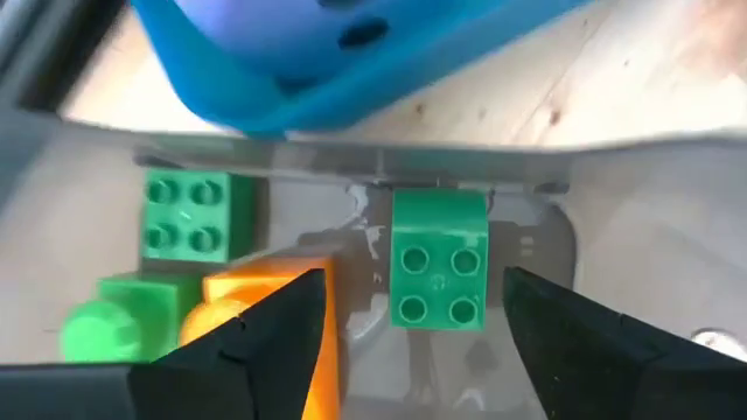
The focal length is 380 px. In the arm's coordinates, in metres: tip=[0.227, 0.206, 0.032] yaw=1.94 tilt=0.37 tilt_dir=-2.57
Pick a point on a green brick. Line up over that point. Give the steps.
Green brick: at (438, 274)
Spot straight below the gripper: (411, 273)
Offset right in the picture ≈ 0.008 m
Offset up in the picture ≈ -0.001 m
Picture right, in the arm's axes = (cos(yaw), sin(yaw)) = (cos(1.94), sin(1.94)) = (-0.361, 0.933)
Picture up, in the arm's axes = (-sin(yaw), cos(yaw)) = (-0.933, -0.361)
Move = offset right × picture right + offset up × picture up = 0.008 × (-0.361, 0.933) + (-0.001) × (-0.933, -0.361) = (-0.002, 0.008) m
Target = tip + move = (0.227, 0.206) + (-0.002, 0.008) = (0.225, 0.214) m
Distance to move = √((-0.002)² + 0.008²) = 0.008 m
Lined up already (within 0.02 m)? 0.008 < 0.02, so yes
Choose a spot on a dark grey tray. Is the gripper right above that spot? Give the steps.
Dark grey tray: at (531, 247)
Spot straight below the gripper: (411, 273)
Offset right in the picture ≈ 0.044 m
Offset up in the picture ≈ 0.006 m
Picture right, in the arm's axes = (cos(yaw), sin(yaw)) = (cos(1.94), sin(1.94)) = (-0.361, 0.933)
Picture up, in the arm's axes = (-sin(yaw), cos(yaw)) = (-0.933, -0.361)
Move = offset right × picture right + offset up × picture up = 0.044 × (-0.361, 0.933) + 0.006 × (-0.933, -0.361) = (-0.021, 0.039) m
Target = tip + move = (0.227, 0.206) + (-0.021, 0.039) = (0.206, 0.245) m
Distance to move = √((-0.021)² + 0.039²) = 0.044 m
Lined up (within 0.02 m)? 0.044 ≥ 0.02, so no
